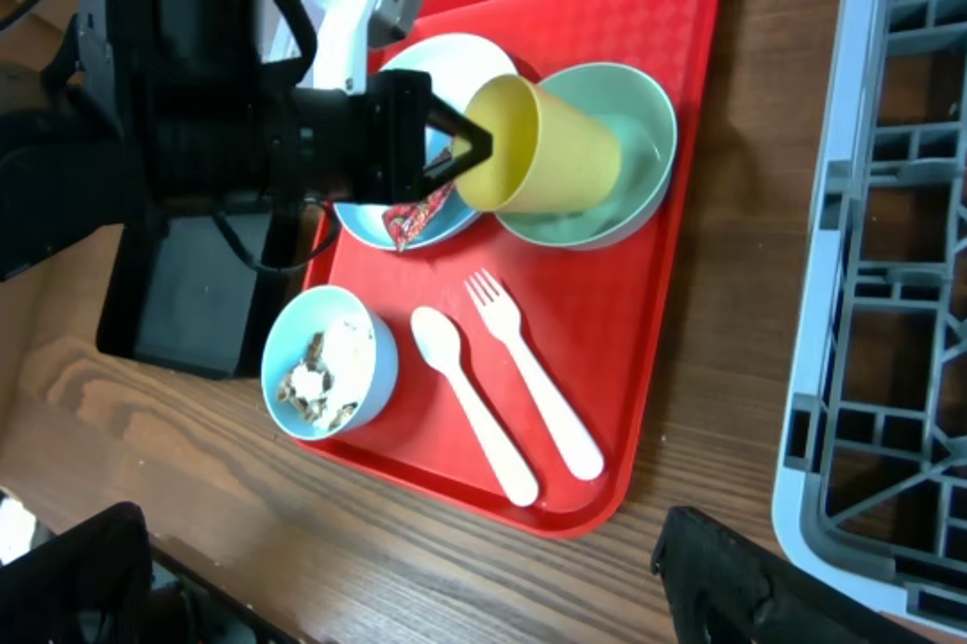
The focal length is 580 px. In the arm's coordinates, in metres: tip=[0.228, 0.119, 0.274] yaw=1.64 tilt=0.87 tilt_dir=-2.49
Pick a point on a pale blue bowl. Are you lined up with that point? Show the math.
Pale blue bowl: pixel (325, 303)
Spot straight below the gripper: (686, 495)
Offset right in the picture ≈ -0.253 m
Offset up in the picture ≈ 0.148 m
Picture right, in the arm's axes = (cos(yaw), sin(yaw)) = (cos(1.64), sin(1.64)) = (-0.069, 0.998)
Picture up, in the arm's axes = (-sin(yaw), cos(yaw)) = (-0.998, -0.069)
Move = offset right · picture right + offset up · picture up = -0.253 · (-0.069, 0.998) + 0.148 · (-0.998, -0.069) = (-0.130, -0.263) m
Target = tip + move = (0.228, 0.119) + (-0.130, -0.263) = (0.098, -0.144) m
Length of the move = √((-0.130)² + (-0.263)²) = 0.293 m
Lined up (within 0.02 m)? 0.293 ≥ 0.02, so no
